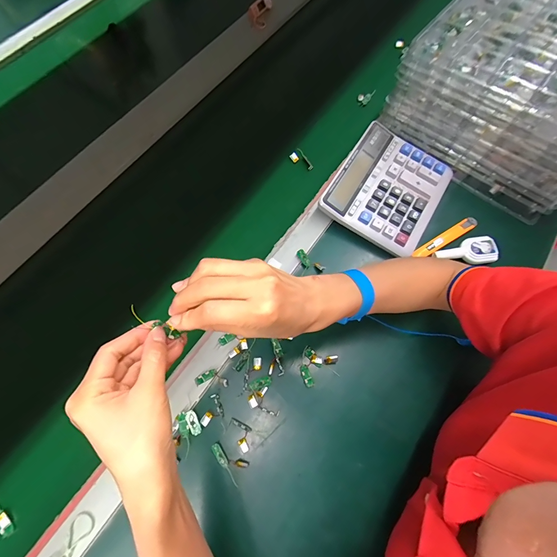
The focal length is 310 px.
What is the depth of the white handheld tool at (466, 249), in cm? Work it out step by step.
Opposite edges: (433, 255), (498, 248)
Physical size parallel to the image plane ≈ 9.7 cm
Size in the image = √((498 - 433)² + (255 - 248)²) = 65 px
Distance from the camera = focal length × physical size / size in the image = 310 × 9.7 / 65 = 46.3 cm
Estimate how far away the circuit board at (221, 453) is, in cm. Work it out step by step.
Opposite edges: (214, 443), (227, 468)
Physical size parallel to the image plane ≈ 3.3 cm
Size in the image = √((227 - 214)² + (468 - 443)²) = 28 px
Distance from the camera = focal length × physical size / size in the image = 310 × 3.3 / 28 = 36.5 cm
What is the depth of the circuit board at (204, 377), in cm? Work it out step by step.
Opposite edges: (195, 382), (216, 371)
Physical size parallel to the image plane ≈ 3.2 cm
Size in the image = √((216 - 195)² + (382 - 371)²) = 24 px
Distance from the camera = focal length × physical size / size in the image = 310 × 3.2 / 24 = 41.3 cm
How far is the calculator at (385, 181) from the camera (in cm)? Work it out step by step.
Opposite edges: (416, 146), (360, 236)
Physical size parallel to the image plane ≈ 16.5 cm
Size in the image = √((416 - 360)² + (236 - 146)²) = 106 px
Distance from the camera = focal length × physical size / size in the image = 310 × 16.5 / 106 = 48.3 cm
